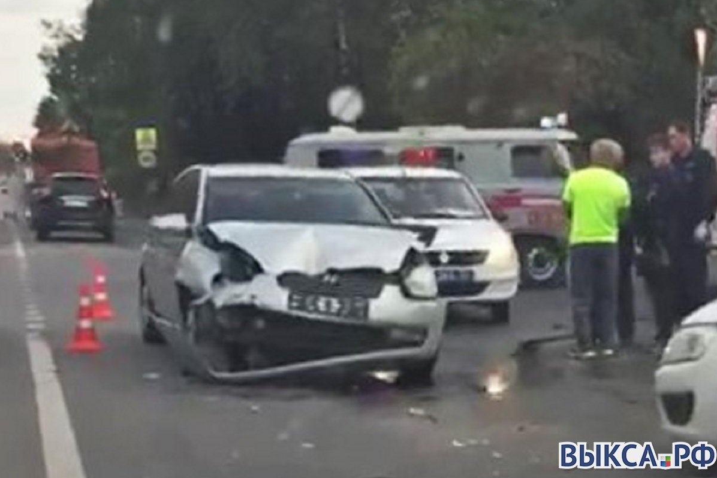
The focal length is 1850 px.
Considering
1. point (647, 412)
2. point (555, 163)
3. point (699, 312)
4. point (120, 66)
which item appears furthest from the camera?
point (120, 66)

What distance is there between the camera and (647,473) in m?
9.07

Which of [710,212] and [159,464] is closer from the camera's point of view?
[159,464]

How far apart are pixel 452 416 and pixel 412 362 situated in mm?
1372

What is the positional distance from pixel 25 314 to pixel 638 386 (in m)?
8.65

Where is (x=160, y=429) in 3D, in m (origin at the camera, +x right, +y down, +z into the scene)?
(-1.12, 1.08, 10.50)

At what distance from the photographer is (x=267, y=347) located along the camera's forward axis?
1209 centimetres

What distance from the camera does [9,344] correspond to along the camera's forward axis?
1552 centimetres

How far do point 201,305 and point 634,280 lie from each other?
179 inches

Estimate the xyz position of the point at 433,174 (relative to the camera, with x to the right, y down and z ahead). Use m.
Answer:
(0.78, -0.67, 19.10)

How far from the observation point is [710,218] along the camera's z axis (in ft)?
45.0

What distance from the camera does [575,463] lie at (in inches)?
365

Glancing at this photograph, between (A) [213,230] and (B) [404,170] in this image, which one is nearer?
(A) [213,230]

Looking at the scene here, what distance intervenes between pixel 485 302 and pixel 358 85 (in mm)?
28950

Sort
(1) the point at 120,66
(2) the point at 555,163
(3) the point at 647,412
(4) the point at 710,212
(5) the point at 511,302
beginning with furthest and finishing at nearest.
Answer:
(1) the point at 120,66
(2) the point at 555,163
(5) the point at 511,302
(4) the point at 710,212
(3) the point at 647,412

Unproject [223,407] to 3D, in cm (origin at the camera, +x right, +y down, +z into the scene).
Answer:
(-83, 103, 1138)

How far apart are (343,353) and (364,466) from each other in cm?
288

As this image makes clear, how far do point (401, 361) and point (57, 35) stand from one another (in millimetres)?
43356

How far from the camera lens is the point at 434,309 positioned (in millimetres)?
12271

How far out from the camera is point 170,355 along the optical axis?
14.4m

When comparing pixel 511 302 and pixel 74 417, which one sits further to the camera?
pixel 511 302

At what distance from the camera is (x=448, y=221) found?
1797 cm

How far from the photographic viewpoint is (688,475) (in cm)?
896
